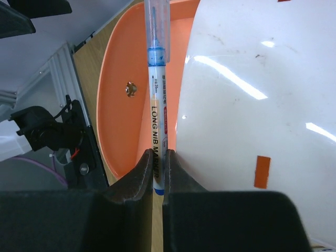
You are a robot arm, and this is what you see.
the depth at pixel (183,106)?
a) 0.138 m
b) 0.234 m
a) 0.138 m
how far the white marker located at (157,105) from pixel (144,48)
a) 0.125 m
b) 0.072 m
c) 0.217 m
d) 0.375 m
a) 0.125 m
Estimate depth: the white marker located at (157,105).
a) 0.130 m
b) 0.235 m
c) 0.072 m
a) 0.130 m
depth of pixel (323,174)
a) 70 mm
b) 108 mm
b) 108 mm
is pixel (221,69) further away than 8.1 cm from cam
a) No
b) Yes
b) Yes
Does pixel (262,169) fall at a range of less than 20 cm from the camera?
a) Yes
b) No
a) Yes
